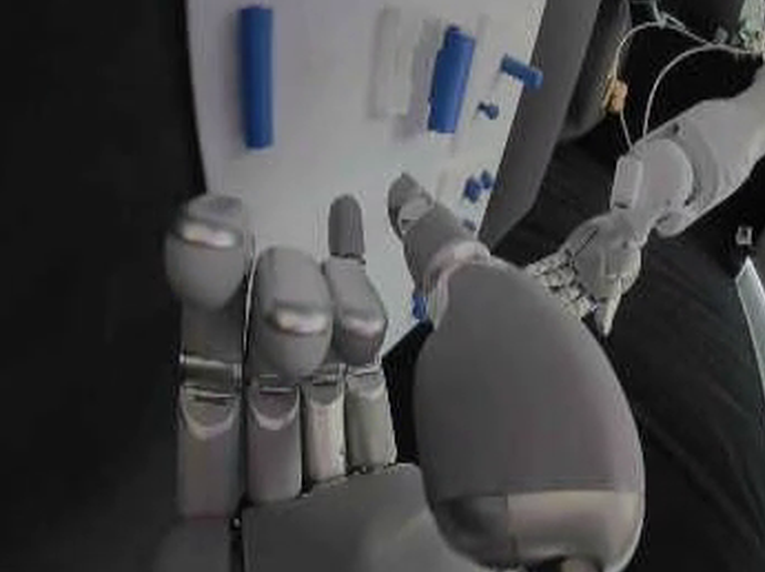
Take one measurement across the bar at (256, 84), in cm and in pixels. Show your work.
Physical span: about 5.0 cm
Edges: (255, 7), (257, 149)
Span in the image = sqrt((257 - 255)^2 + (149 - 7)^2) = 142 px
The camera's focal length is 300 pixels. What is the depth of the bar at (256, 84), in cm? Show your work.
Depth = focal length * physical span / span in the image = 300 * 5.0 / 142 = 10.6 cm
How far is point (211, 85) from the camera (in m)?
0.104
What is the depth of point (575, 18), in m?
0.377
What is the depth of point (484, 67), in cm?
24.5
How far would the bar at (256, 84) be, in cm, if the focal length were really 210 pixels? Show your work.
Depth = focal length * physical span / span in the image = 210 * 5.0 / 142 = 7.4 cm
